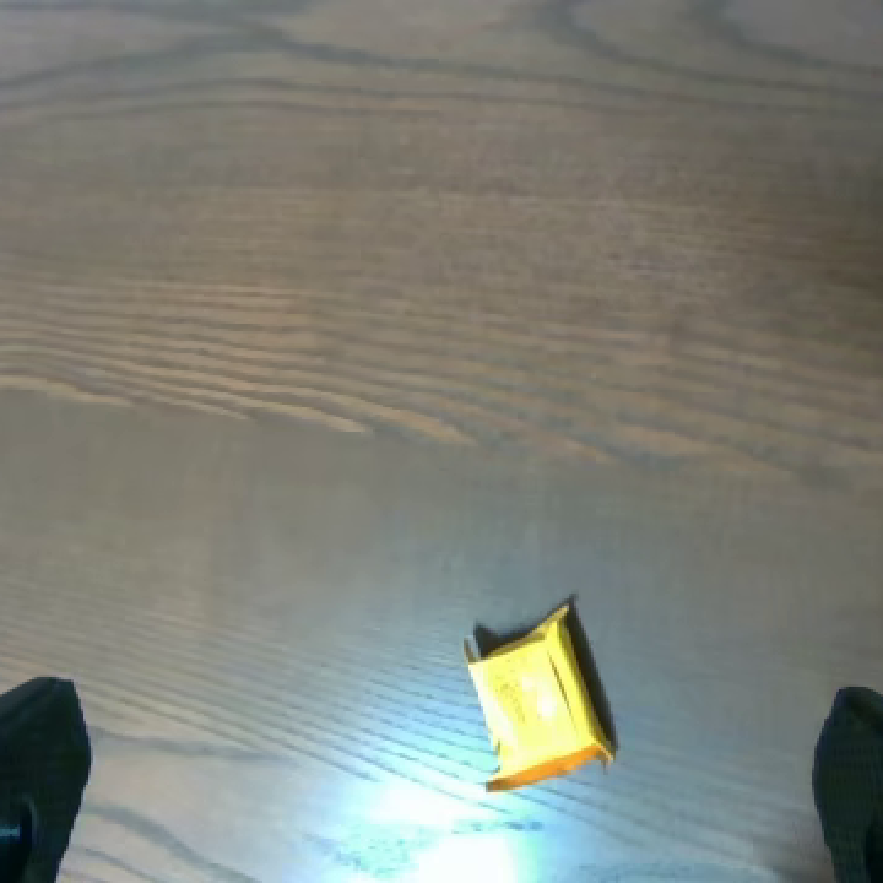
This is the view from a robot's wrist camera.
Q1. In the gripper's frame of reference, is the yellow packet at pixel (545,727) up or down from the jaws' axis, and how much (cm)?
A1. 21.0 centimeters down

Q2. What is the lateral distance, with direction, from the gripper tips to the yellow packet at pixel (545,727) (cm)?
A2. 4.7 centimeters right

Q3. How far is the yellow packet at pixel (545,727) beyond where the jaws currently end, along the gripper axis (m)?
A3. Around 0.203 meters

